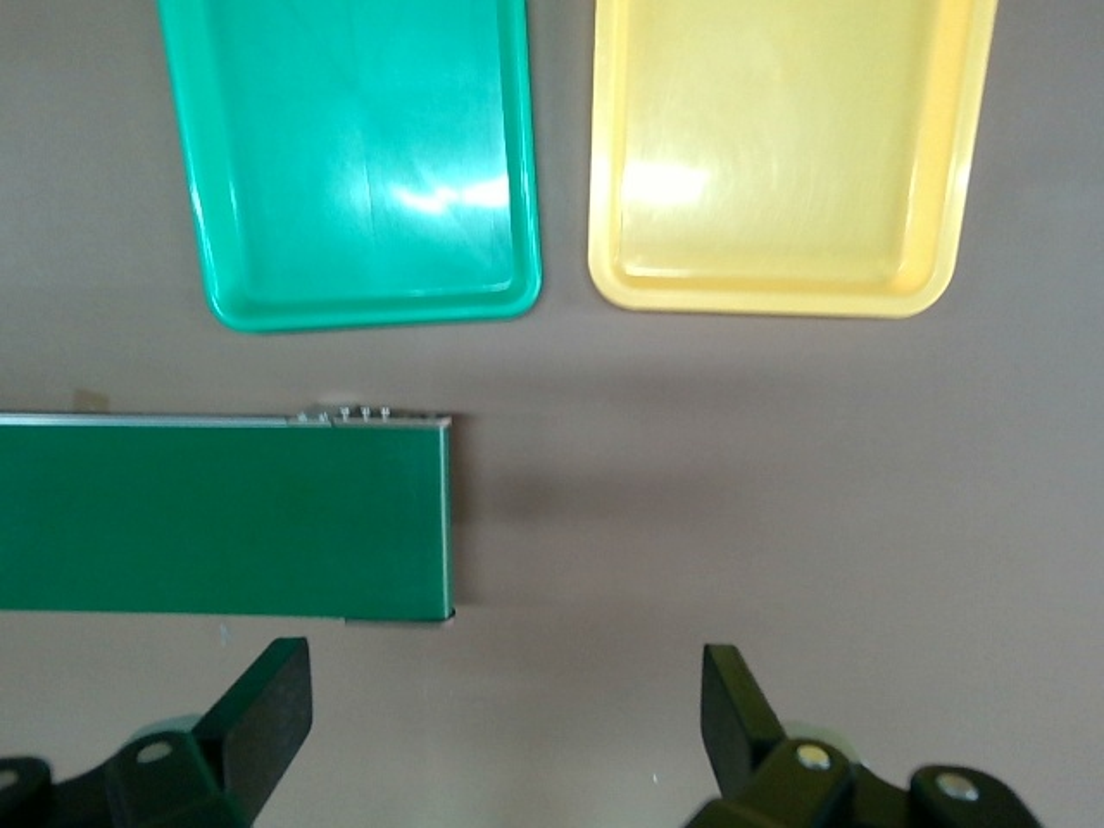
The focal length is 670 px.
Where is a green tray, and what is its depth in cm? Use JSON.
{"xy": [357, 130], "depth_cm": 49.2}
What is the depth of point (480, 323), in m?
0.522
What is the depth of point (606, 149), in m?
0.469
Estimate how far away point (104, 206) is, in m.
0.509
